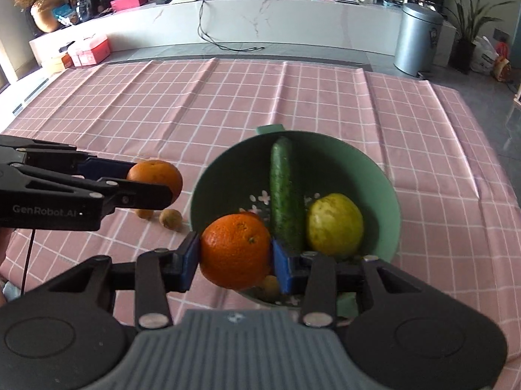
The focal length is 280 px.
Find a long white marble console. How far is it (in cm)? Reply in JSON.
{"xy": [285, 18], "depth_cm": 149.5}
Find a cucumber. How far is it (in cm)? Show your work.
Position in the image: (287, 218)
Endpoints: (270, 195), (303, 195)
Size in pixels = 303 - 270 = 33 px
True size ~ 3.3 cm
Distance from the camera = focal length * true size / size in pixels = 280 * 3.3 / 33 = 28.0 cm
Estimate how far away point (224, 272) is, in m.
0.13
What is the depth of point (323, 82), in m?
0.52
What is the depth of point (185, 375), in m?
0.04
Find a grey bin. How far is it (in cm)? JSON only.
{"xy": [422, 24], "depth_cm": 106.9}
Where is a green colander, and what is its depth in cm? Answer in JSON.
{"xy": [235, 182], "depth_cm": 31.2}
